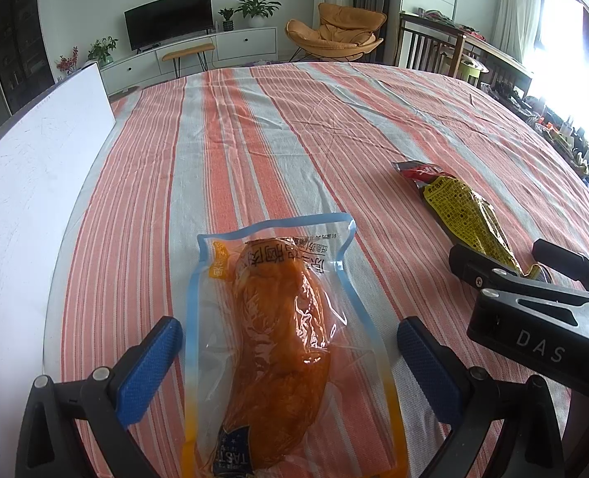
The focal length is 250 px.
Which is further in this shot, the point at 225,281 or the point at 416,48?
the point at 416,48

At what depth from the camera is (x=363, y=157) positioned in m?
0.190

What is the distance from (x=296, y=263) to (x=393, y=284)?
5.4cm

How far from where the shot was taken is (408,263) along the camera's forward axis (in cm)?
13.1

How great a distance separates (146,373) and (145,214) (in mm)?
117

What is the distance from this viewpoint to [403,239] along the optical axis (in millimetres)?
141

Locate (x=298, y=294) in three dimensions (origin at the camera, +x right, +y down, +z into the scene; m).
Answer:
(0.001, 0.022, 0.100)

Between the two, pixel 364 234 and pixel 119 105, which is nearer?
pixel 364 234

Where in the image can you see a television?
(169,17)

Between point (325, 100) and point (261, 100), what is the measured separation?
74 mm

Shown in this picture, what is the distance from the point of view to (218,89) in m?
0.292

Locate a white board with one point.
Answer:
(25,194)

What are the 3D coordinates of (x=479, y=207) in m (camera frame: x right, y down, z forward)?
(0.125, -0.022, 0.137)

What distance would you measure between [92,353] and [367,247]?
166 mm

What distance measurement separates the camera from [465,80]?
4.114 feet

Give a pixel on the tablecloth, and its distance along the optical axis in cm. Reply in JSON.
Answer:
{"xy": [268, 136], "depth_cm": 20.7}

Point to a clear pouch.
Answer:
[285,334]

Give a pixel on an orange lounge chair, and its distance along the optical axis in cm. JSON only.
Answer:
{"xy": [334, 31], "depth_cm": 153.2}

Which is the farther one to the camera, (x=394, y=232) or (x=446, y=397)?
(x=394, y=232)

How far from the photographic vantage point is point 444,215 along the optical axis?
0.489 ft

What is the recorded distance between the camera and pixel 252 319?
0.315 feet

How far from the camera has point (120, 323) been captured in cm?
10.6
